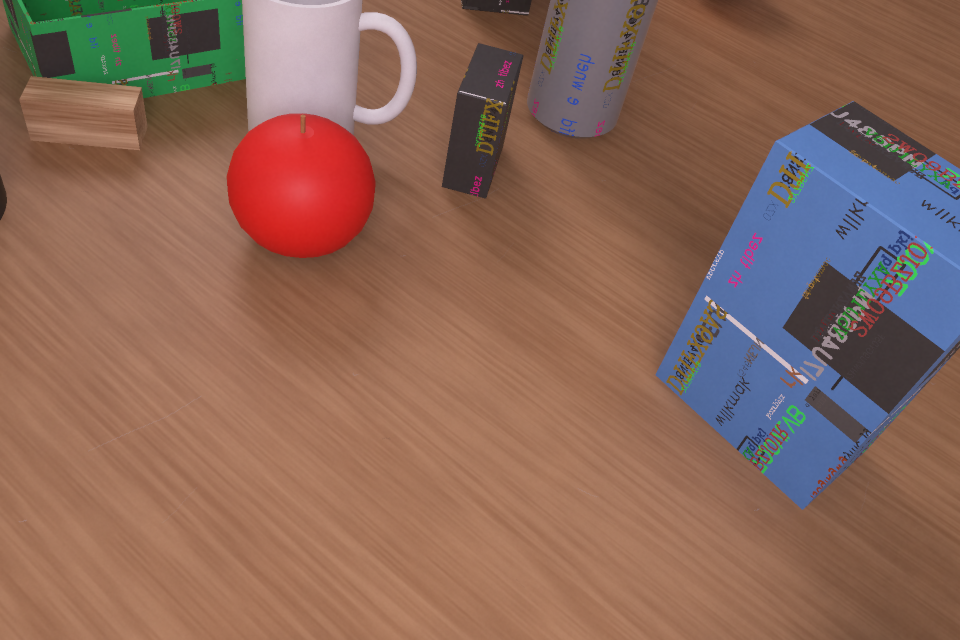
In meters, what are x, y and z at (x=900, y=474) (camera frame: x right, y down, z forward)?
(0.230, 0.085, 0.469)

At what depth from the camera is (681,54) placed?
732 mm

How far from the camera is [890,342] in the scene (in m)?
0.36

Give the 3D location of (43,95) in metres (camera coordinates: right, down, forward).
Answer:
(-0.263, -0.135, 0.516)

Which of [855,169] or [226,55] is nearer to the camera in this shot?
[855,169]

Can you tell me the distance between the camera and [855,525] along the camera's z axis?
1.451 feet

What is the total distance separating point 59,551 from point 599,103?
431 millimetres

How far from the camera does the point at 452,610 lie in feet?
1.24

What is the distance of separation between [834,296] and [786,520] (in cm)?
12.9

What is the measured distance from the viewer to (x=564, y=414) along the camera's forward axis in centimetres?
45.9

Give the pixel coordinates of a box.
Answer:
(481,119)

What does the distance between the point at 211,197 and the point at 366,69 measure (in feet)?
0.59

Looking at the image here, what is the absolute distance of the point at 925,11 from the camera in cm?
86.9

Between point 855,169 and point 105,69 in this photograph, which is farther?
point 105,69

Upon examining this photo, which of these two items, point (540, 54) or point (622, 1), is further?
point (540, 54)

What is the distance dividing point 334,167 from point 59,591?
239mm

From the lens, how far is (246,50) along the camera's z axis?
50.9cm

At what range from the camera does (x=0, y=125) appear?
0.54m
